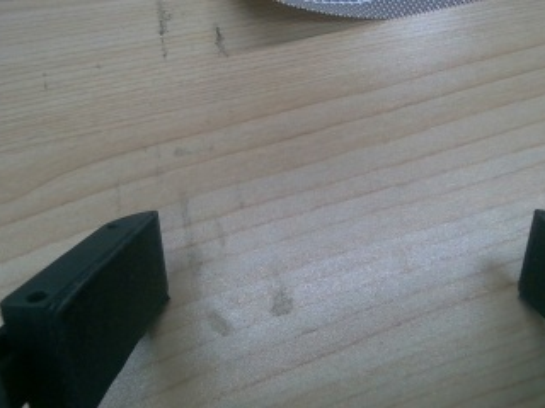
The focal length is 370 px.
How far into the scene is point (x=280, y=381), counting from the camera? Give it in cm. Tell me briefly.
The camera sees point (x=280, y=381) at a depth of 9.7 cm.
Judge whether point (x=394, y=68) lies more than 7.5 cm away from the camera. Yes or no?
yes
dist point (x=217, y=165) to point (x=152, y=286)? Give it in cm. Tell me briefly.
The Euclidean distance from point (x=217, y=165) to point (x=152, y=286) measures 5.3 cm.
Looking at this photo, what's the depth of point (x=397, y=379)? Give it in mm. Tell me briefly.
Point (x=397, y=379) sits 95 mm from the camera.
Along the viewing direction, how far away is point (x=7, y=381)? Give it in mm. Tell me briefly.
Looking through the camera, point (x=7, y=381) is about 56 mm away.
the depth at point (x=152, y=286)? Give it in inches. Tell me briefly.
Point (x=152, y=286) is at a depth of 3.3 in.
